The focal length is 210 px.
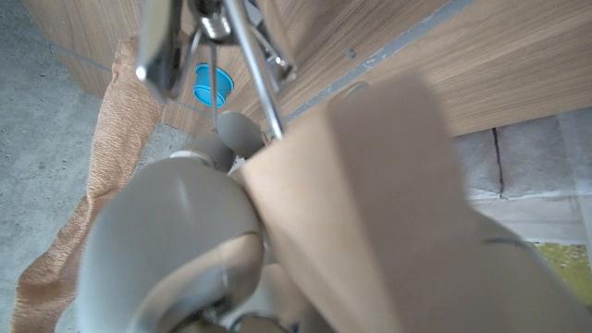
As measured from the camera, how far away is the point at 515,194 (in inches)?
12.99

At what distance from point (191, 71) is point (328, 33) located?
0.951 ft

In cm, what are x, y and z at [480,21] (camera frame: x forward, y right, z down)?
(22.4, 20.6, -15.0)

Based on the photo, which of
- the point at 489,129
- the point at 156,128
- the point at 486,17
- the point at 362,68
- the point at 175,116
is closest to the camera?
the point at 486,17

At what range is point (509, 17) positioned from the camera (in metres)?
0.214

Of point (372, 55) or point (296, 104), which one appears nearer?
point (372, 55)

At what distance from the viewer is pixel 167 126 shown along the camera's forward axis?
752 mm

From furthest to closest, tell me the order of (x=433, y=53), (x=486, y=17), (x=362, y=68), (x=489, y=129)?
(x=489, y=129) > (x=362, y=68) > (x=433, y=53) > (x=486, y=17)

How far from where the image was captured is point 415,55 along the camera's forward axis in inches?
10.88

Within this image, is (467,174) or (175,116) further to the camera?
(175,116)

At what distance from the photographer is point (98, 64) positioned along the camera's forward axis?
1.576 ft

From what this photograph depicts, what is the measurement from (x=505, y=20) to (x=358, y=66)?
15.7 cm

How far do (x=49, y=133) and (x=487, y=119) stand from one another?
1058 millimetres

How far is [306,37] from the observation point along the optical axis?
0.941ft

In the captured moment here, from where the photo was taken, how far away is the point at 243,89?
0.433 metres

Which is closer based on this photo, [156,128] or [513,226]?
[513,226]

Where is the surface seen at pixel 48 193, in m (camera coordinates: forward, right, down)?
(0.570, -0.672, 0.056)

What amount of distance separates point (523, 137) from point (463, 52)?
208 millimetres

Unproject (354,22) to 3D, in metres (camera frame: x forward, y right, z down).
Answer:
(0.254, 0.078, -0.169)

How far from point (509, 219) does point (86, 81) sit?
100.0 centimetres

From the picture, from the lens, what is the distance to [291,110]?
0.468m

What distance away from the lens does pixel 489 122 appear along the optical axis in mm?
365

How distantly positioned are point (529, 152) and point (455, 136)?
110mm
